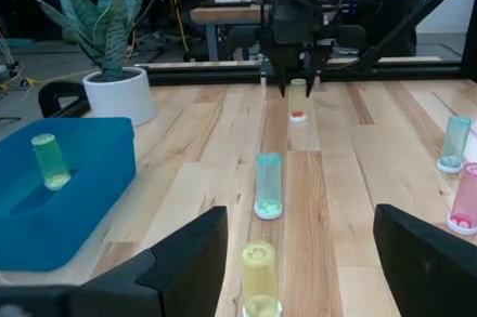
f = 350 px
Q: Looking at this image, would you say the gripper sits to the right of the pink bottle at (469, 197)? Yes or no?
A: No
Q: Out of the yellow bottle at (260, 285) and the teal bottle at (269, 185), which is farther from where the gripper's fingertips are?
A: The teal bottle
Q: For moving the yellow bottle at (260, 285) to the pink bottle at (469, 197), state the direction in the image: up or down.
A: Up
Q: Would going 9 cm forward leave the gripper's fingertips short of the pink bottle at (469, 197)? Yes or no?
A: Yes
